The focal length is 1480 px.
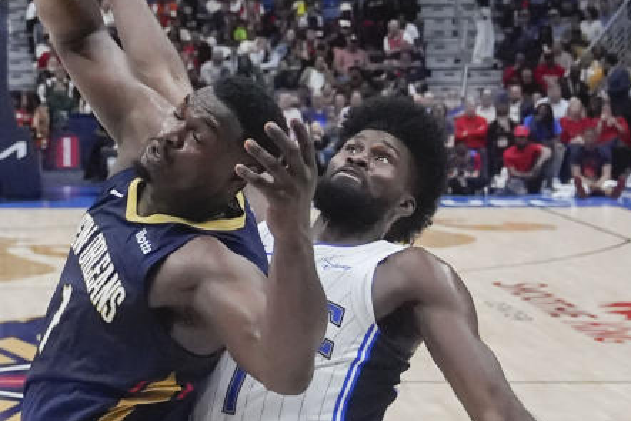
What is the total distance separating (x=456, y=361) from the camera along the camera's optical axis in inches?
99.7

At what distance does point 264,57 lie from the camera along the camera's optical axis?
20.5 metres

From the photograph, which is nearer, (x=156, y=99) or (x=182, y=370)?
(x=182, y=370)

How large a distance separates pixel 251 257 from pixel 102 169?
14.6m

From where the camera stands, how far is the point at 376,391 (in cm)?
262

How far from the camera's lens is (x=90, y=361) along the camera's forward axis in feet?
8.15

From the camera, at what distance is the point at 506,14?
22324 millimetres

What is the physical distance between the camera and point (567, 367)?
24.7 feet

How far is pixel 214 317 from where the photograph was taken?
234 cm

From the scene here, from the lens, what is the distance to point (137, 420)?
2.50 metres

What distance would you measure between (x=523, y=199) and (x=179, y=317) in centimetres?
1362

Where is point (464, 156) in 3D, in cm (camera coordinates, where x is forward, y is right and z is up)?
(1660, 164, 60)

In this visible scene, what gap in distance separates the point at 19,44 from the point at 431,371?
51.2 feet

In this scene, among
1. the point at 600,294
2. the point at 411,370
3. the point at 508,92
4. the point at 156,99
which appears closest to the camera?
the point at 156,99

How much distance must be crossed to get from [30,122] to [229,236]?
16062 millimetres

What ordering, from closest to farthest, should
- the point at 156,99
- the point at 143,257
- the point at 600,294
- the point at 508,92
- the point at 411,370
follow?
1. the point at 143,257
2. the point at 156,99
3. the point at 411,370
4. the point at 600,294
5. the point at 508,92

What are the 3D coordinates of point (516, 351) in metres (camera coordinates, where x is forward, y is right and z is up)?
(7.90, 1.05, -0.74)

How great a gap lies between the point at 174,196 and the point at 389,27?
1921cm

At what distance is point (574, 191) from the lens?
53.4 ft

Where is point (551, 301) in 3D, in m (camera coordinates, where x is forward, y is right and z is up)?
(9.45, 1.48, -0.57)

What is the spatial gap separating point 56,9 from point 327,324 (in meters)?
0.98

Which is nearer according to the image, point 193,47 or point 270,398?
point 270,398

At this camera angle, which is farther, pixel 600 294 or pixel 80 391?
pixel 600 294
